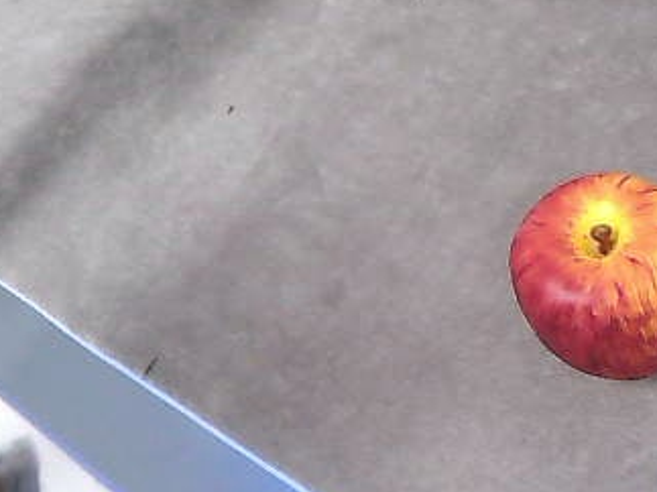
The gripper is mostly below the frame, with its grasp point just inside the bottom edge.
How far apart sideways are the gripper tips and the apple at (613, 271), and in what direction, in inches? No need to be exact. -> 3 right
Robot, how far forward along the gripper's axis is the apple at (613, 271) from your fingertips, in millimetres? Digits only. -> 176
